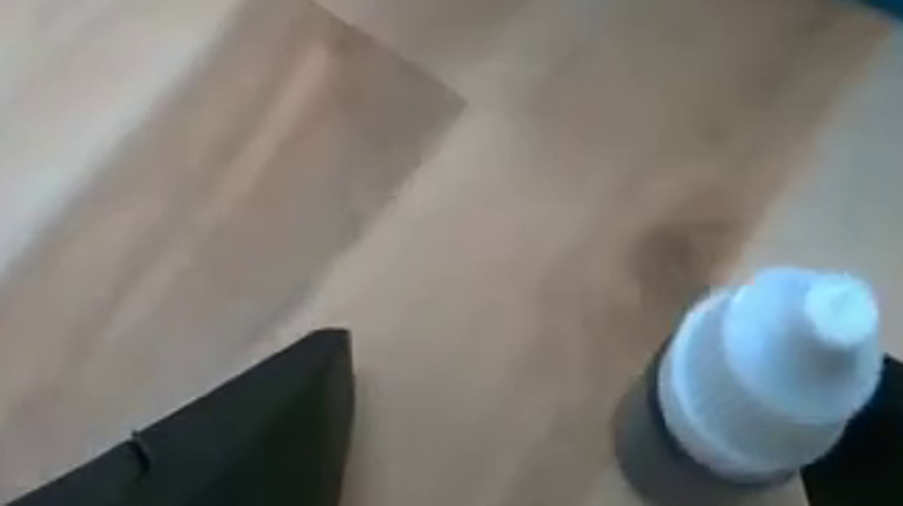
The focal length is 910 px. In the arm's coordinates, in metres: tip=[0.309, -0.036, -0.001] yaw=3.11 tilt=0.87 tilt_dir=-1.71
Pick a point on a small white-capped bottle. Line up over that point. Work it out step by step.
Small white-capped bottle: at (767, 376)
Spot straight below the gripper: (561, 399)
Offset right in the image ≈ 0.013 m
Offset up in the image ≈ -0.008 m, after correcting for the viewing angle (in raw pixels, the point is above the landing spot)
Image right, in the arm's axes = (cos(yaw), sin(yaw)) = (cos(3.11), sin(3.11)) = (-1.000, 0.032)
Image up, in the arm's axes = (-sin(yaw), cos(yaw)) = (-0.032, -1.000)
Move = offset right × image right + offset up × image up = 0.013 × (-1.000, 0.032) + (-0.008) × (-0.032, -1.000) = (-0.013, 0.008) m
Target = tip + move = (0.309, -0.036) + (-0.013, 0.008) = (0.296, -0.028) m
Distance to move = √((-0.013)² + 0.008²) = 0.015 m
Already lined up (within 0.02 m)? 0.015 < 0.02, so yes
